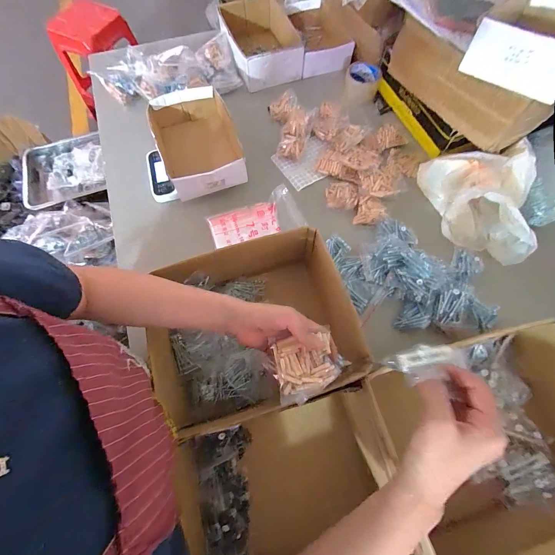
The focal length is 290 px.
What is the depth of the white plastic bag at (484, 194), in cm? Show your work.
Opposite edges: (521, 139), (521, 262)
True span ~ 25.1 cm
Span in pixels = 262 - 139 = 123 px
Distance = focal length * true span / span in pixels = 290 * 25.1 / 123 = 59.2 cm
